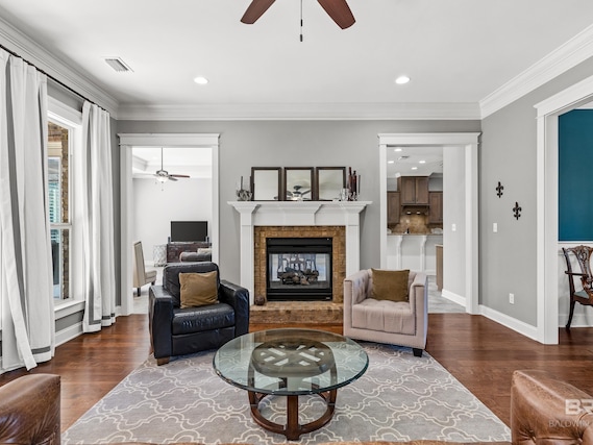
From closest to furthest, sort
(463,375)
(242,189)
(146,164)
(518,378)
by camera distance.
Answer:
(518,378) → (463,375) → (242,189) → (146,164)

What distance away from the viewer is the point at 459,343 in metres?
3.47

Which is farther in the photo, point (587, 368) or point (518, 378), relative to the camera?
point (587, 368)

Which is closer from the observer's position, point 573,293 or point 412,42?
point 412,42

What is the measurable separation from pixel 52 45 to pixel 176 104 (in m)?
1.60

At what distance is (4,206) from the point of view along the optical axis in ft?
9.03

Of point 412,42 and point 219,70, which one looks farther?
point 219,70

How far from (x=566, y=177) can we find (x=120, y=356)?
5177 millimetres

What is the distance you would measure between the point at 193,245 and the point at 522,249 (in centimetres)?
758

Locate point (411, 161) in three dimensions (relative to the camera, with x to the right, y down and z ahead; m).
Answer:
(2.67, -1.43, 7.75)

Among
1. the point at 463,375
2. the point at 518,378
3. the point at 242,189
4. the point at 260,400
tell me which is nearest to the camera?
the point at 518,378

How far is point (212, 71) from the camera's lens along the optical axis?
11.7ft

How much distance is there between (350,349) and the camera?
7.67 feet

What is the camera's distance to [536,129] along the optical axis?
3.59m

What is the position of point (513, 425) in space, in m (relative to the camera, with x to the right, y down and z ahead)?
(0.81, 0.76, 1.24)

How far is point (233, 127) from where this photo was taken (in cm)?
465

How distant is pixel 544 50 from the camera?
10.3 ft

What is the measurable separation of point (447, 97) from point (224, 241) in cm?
352

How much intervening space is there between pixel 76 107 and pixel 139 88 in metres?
0.71

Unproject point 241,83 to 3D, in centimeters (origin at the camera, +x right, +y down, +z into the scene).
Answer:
(-64, -160, 388)

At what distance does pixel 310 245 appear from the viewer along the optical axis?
4627 mm

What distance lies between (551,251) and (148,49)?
14.7 feet

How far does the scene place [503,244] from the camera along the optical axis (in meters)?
4.13
